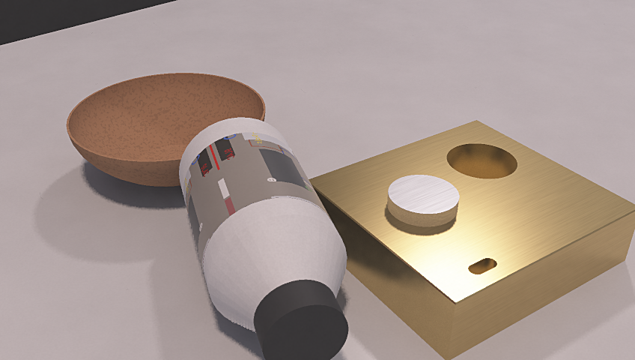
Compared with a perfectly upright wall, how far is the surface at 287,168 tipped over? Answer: 60 deg
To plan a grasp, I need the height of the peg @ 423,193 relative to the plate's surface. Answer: 0.6 centimetres
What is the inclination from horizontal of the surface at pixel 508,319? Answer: 90 deg
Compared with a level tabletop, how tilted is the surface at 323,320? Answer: 90 deg
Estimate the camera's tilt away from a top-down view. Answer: 58 deg
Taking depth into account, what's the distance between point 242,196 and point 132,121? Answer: 15.8 centimetres
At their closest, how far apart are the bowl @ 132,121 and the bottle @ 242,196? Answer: 0.5 centimetres
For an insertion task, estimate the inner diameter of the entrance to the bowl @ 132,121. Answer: 9.9 centimetres
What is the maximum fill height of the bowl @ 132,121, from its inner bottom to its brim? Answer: 3.1 centimetres
